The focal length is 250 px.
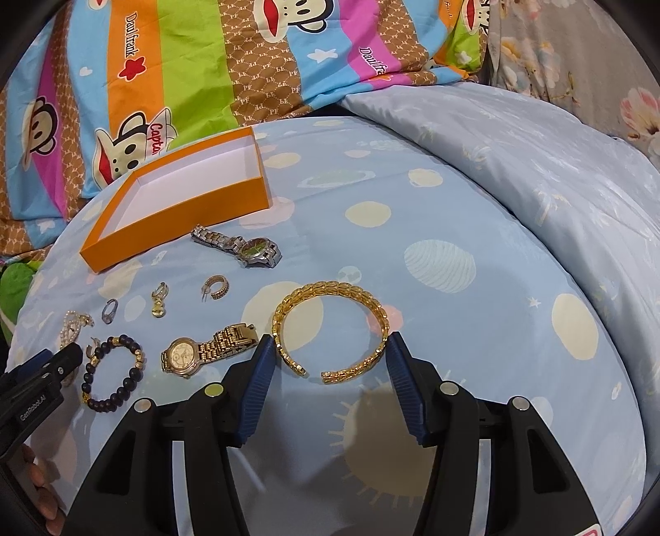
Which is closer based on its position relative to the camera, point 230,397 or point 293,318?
point 230,397

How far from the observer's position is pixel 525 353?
0.11 m

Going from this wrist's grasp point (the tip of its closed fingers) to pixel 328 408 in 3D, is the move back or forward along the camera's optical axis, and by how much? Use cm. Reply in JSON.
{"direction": "back", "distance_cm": 2.3}

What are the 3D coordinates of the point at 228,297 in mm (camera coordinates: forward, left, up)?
(152, 65, -12)

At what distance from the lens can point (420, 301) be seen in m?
0.14

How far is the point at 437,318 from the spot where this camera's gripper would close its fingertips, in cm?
5.9

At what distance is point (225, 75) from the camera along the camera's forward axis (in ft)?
1.21

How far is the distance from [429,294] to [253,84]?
20.76 inches

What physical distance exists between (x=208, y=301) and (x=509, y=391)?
0.18 metres

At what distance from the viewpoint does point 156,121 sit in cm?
35.3

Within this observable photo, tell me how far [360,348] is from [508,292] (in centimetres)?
10.3

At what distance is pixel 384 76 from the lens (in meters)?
0.43

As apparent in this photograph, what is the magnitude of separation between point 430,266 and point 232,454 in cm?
15.5

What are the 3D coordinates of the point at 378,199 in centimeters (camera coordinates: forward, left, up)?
(20.6, -3.9, 6.6)

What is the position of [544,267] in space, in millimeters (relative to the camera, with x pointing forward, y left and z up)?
(145, -162, 7)

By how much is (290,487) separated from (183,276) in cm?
15.4

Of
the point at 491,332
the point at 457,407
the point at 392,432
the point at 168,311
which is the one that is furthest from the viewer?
the point at 168,311

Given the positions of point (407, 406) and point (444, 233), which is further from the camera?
point (444, 233)

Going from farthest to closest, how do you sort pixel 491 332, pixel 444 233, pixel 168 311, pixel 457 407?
pixel 444 233, pixel 168 311, pixel 491 332, pixel 457 407

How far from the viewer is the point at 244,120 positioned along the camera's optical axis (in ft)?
1.34

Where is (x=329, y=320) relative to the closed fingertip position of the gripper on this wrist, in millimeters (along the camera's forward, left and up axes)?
(7, 2, 14)

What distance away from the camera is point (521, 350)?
0.362ft

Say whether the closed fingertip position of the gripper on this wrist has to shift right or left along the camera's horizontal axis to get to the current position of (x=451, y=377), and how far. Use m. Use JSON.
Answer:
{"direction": "right", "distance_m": 0.058}

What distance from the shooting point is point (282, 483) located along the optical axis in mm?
84

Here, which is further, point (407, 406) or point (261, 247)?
point (261, 247)

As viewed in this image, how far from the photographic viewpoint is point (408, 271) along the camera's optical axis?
0.15 m

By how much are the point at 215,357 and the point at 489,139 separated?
13.45 inches
